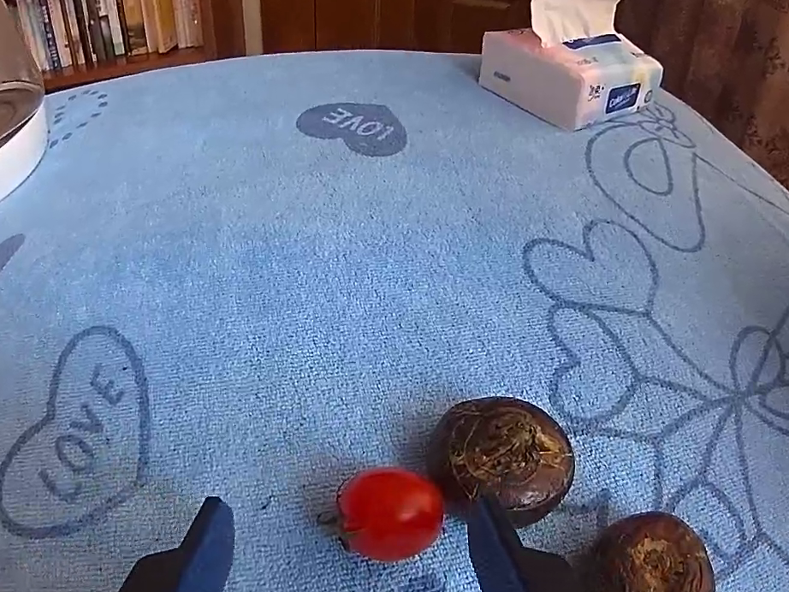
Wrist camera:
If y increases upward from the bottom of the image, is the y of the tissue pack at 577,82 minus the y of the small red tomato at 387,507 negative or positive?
Positive.

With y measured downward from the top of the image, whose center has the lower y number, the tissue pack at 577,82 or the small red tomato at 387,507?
The tissue pack.

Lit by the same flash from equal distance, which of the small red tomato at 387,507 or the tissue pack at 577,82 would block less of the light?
The small red tomato.

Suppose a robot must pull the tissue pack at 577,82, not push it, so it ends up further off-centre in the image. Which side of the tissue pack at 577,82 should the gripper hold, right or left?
Right.

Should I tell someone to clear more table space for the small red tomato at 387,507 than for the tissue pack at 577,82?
No.

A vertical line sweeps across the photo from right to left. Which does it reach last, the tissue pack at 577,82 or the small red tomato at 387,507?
The small red tomato.

